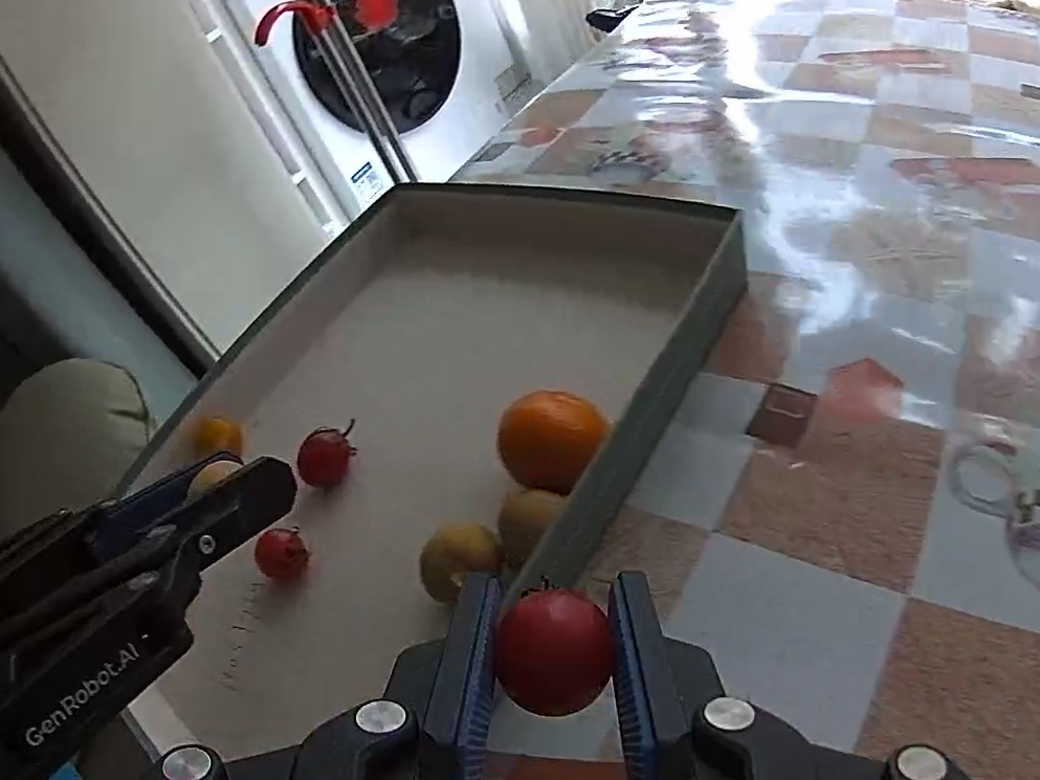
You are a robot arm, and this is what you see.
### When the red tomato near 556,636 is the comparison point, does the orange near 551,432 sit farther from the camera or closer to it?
farther

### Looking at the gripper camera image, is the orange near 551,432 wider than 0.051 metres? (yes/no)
no

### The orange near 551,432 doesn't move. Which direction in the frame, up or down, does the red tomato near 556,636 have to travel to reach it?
up

